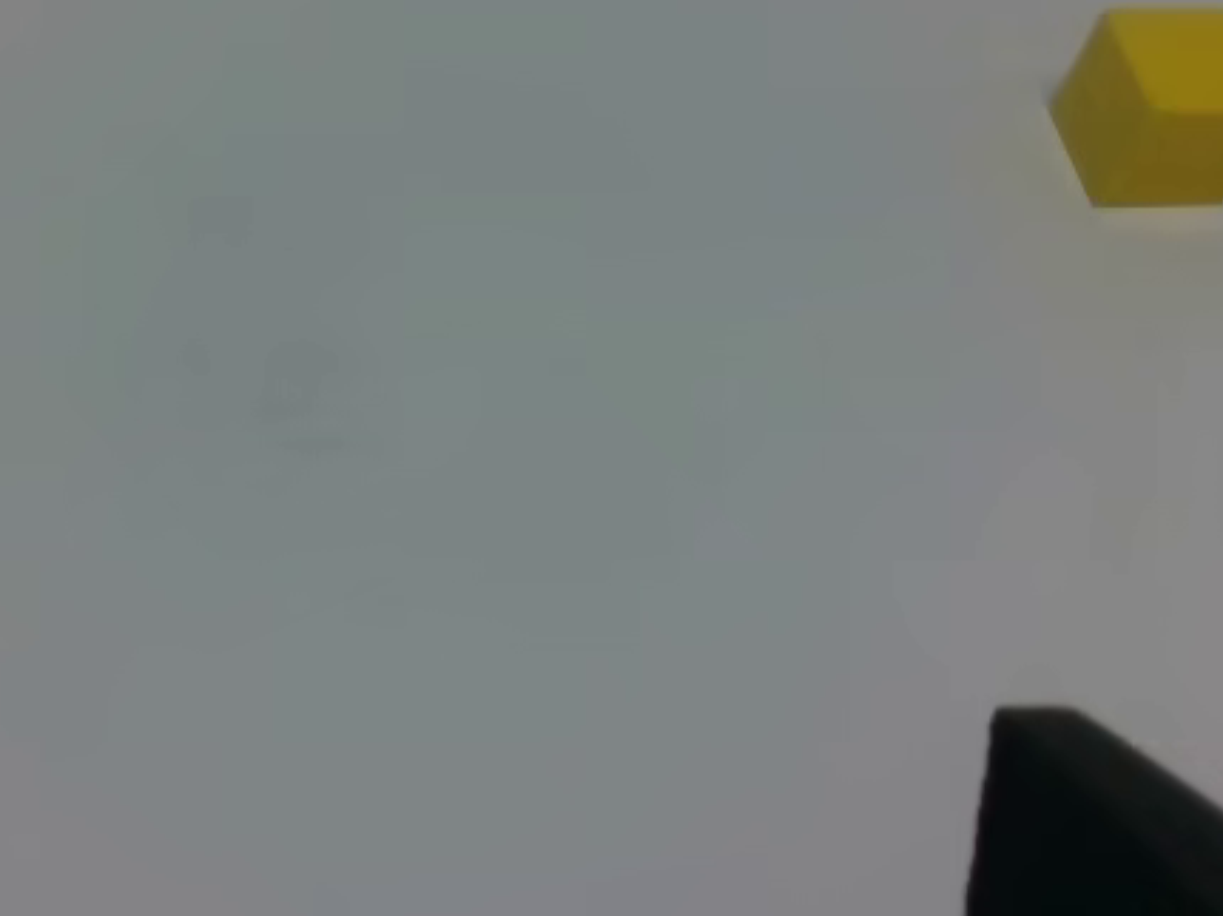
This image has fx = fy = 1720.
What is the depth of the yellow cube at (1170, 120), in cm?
47.9
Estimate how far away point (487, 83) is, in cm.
50.2
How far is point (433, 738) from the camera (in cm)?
37.7
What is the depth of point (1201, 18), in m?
0.487
